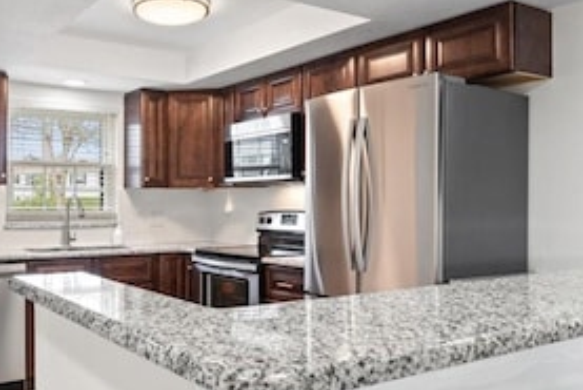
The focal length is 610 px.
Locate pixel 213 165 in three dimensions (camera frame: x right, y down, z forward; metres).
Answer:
(-0.64, -0.24, 4.78)

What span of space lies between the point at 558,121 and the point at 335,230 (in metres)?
1.18

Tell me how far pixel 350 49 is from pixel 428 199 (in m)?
1.24

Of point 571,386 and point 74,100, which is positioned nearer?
point 571,386

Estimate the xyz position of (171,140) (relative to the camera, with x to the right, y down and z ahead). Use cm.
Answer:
(-96, -43, 468)

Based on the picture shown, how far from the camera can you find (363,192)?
309 cm

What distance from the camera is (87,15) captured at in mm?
3484

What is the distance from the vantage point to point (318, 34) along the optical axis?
136 inches

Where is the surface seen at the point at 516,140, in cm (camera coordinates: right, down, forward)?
(107, -27, 317)

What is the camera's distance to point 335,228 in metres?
3.24

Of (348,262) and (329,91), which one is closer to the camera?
(348,262)

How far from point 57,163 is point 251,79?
168 cm

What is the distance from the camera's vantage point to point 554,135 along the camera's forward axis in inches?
124

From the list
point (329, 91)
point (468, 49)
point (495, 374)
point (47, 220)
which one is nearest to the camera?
point (495, 374)

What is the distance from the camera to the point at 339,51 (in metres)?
3.75

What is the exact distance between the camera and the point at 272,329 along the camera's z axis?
870mm

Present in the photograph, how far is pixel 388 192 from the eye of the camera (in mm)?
2990

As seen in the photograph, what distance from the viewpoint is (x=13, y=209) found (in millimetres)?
4380

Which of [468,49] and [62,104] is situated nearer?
[468,49]

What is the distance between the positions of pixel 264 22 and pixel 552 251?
6.80 ft

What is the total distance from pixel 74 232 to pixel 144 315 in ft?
13.2

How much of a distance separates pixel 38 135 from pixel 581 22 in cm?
366

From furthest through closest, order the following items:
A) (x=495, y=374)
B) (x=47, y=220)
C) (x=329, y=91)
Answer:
(x=47, y=220), (x=329, y=91), (x=495, y=374)
